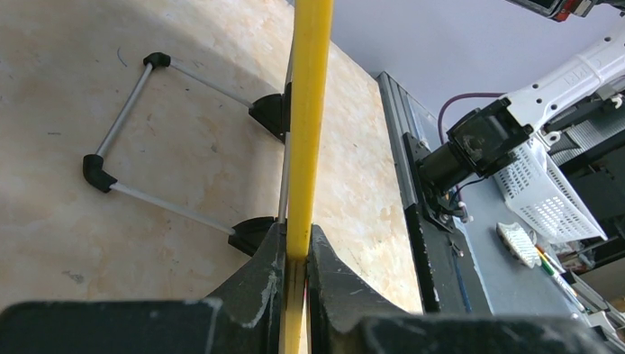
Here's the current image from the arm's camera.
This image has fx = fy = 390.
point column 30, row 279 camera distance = 17 cm
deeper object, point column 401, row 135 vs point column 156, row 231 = point column 401, row 135
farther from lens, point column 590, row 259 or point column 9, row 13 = point column 590, row 259
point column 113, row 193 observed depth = 23 cm
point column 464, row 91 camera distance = 86 cm
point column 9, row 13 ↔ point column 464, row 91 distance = 81 cm
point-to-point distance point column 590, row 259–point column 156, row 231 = 424 cm
